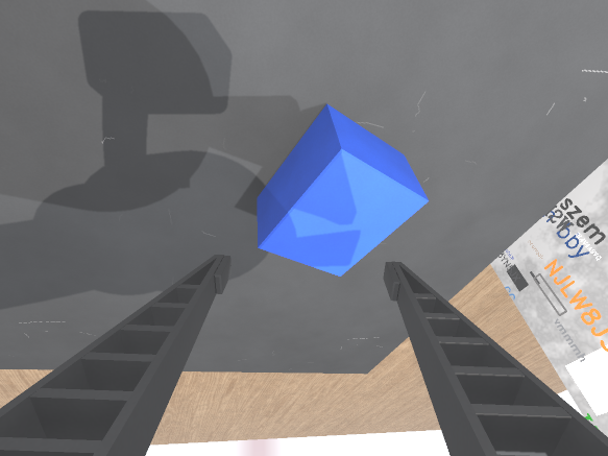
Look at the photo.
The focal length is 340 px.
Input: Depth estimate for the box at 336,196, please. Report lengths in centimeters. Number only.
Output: 14.2
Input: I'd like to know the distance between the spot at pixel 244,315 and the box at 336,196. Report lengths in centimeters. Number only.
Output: 17.0
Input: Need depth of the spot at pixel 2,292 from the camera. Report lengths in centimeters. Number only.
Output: 22.2
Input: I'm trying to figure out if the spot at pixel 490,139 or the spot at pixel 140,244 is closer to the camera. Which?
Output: spot at pixel 490,139
